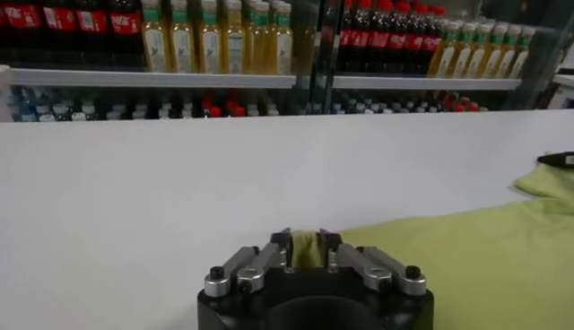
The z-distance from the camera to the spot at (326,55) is 83.5 cm.
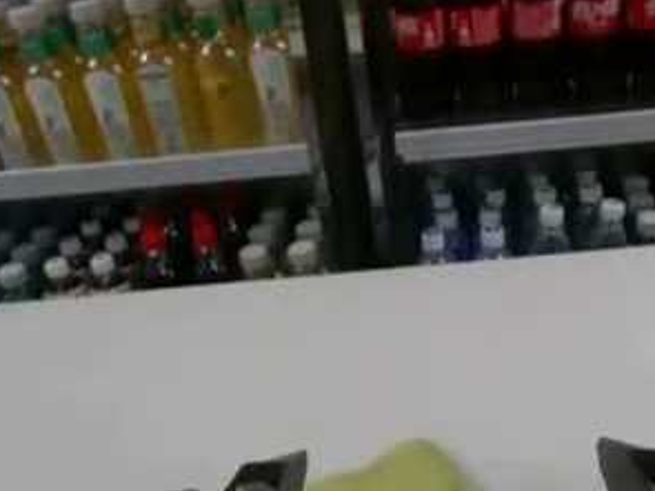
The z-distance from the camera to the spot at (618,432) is 30.6 cm.
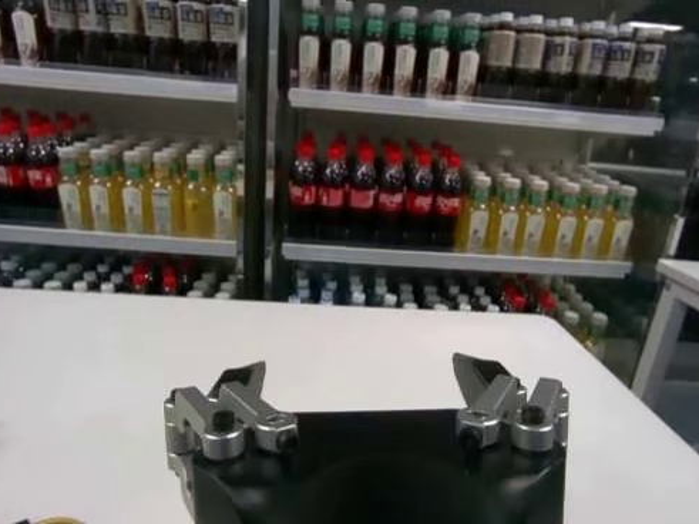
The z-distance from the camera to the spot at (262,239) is 105.5 cm.
